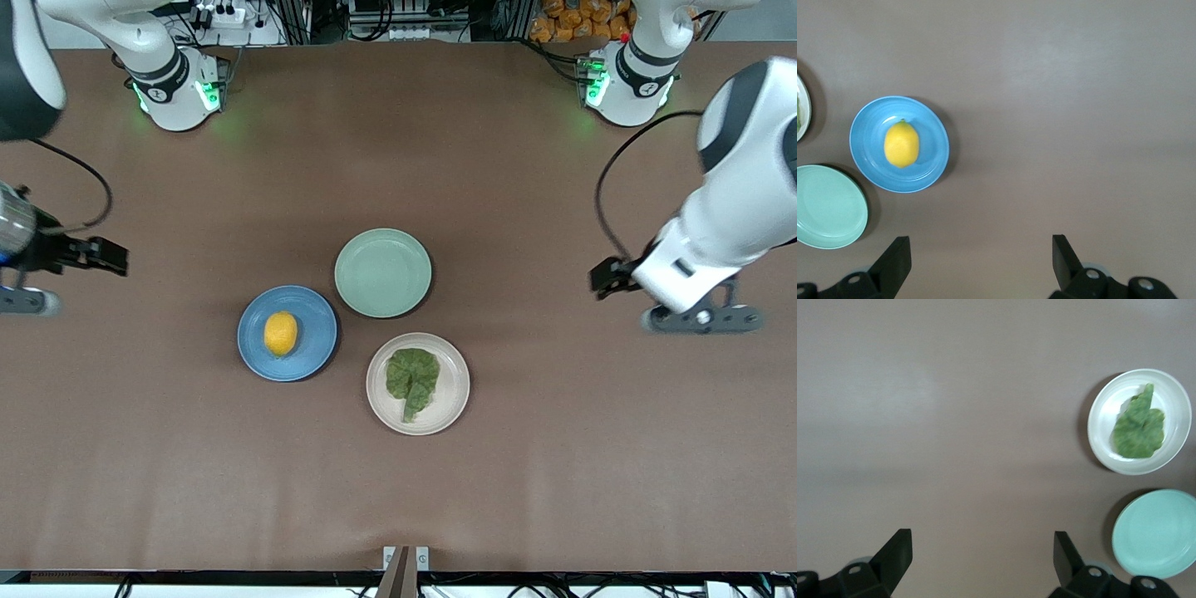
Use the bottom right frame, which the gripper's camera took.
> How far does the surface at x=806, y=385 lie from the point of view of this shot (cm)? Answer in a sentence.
It's 44.5 centimetres away.
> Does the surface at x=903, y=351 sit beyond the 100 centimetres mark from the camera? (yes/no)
No.
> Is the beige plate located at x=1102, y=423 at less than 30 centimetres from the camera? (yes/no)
No.
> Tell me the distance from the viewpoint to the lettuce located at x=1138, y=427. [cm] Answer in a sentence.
It's about 45.9 centimetres away.
